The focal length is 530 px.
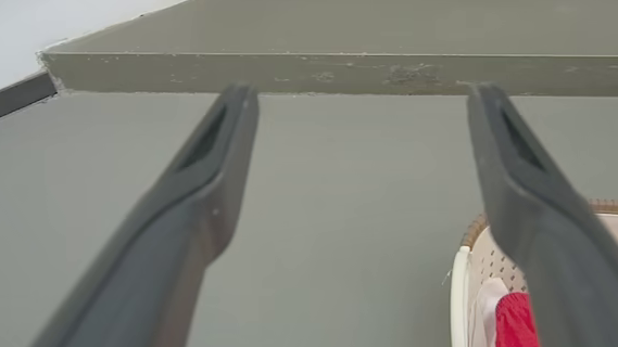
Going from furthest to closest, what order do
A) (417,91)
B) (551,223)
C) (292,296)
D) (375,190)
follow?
(417,91) → (375,190) → (292,296) → (551,223)

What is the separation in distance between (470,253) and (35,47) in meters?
0.72

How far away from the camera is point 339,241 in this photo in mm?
636

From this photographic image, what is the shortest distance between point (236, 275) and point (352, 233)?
13.8 centimetres

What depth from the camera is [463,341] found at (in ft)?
1.25

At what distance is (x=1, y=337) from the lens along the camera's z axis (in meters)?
0.60

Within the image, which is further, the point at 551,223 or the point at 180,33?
the point at 180,33

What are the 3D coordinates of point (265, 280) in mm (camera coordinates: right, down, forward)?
(-46, 113, 615)

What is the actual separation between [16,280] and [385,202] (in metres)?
0.43

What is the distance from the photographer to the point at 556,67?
720 mm

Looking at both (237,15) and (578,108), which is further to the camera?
(237,15)

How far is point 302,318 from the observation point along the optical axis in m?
0.58

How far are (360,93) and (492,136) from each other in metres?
0.72

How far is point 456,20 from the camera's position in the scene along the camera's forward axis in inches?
31.28

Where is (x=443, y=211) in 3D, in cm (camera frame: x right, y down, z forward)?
(16.1, 4.5, 64.5)

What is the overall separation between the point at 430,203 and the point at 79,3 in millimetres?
611

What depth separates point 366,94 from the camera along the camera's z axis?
801mm

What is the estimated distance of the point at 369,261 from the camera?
61.4 cm

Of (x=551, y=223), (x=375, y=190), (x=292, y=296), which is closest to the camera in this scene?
(x=551, y=223)

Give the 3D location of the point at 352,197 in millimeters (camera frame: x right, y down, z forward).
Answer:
(54, 29, 678)

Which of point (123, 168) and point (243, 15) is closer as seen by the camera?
point (123, 168)

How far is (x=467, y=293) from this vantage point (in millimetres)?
422

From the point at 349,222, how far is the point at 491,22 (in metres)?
0.39
